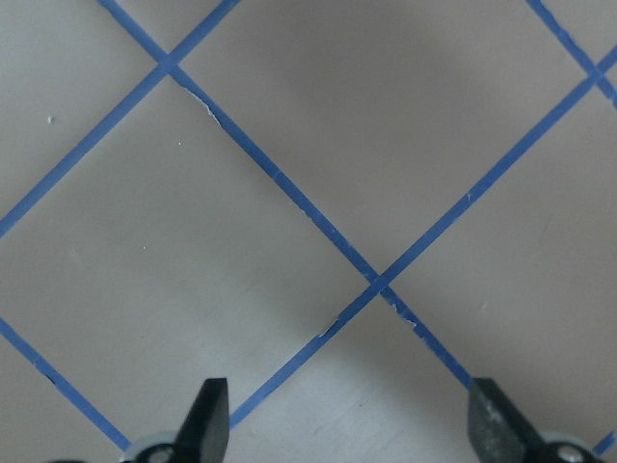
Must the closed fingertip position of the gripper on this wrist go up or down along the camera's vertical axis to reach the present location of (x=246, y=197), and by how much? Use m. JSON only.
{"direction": "up", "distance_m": 0.086}

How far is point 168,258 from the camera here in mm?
354

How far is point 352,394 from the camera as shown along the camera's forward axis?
0.370 metres

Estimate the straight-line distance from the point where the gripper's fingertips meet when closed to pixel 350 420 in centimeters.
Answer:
23.4

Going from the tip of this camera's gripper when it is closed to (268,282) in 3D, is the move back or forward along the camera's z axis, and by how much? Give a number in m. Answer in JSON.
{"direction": "forward", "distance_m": 0.199}

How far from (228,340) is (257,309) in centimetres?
3.5

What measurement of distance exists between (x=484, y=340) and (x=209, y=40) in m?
0.326

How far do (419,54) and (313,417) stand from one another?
30.5cm

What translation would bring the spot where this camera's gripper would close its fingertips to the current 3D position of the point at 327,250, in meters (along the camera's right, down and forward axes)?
(0.001, -0.044, 0.200)

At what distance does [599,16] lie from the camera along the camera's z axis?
1.170 ft

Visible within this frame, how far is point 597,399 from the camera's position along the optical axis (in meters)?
0.382

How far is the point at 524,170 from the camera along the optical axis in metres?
0.363

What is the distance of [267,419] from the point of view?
36.8 centimetres

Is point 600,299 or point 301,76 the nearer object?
point 301,76

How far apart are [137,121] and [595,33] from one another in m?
0.370

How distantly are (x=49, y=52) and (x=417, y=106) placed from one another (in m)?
0.286

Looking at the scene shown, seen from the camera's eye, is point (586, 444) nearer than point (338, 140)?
No

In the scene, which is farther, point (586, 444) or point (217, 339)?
point (586, 444)

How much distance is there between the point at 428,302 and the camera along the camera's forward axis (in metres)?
0.367

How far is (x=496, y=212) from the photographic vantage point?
14.36 inches

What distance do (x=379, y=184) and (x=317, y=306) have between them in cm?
11.0

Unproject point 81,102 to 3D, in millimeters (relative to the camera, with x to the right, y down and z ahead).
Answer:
(-176, -100, 341)

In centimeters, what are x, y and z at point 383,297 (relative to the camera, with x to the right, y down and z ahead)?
(5.9, 5.2, 36.5)

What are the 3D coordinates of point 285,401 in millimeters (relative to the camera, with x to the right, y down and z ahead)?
(-21, 138, 368)

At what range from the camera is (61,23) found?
33.6 centimetres
